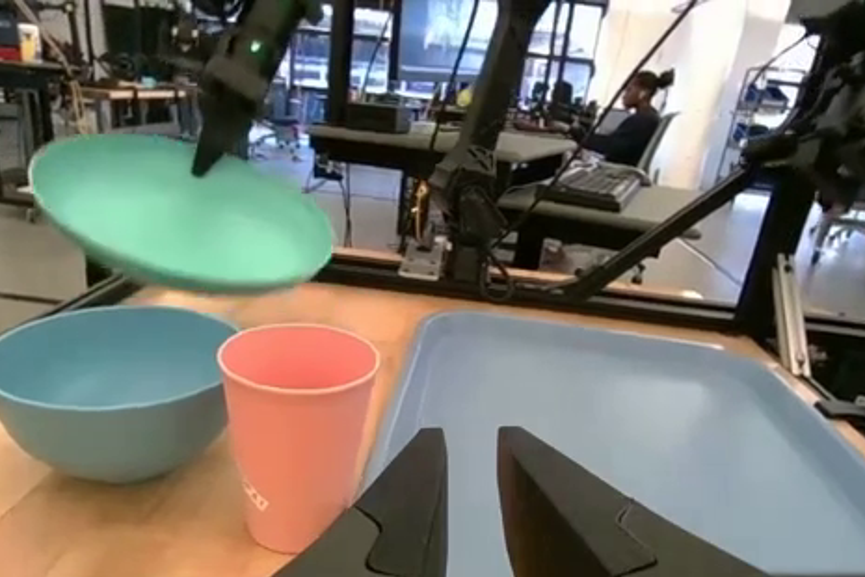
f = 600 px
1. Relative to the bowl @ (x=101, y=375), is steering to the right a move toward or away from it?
away from
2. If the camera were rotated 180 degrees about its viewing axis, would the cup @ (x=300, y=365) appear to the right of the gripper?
yes
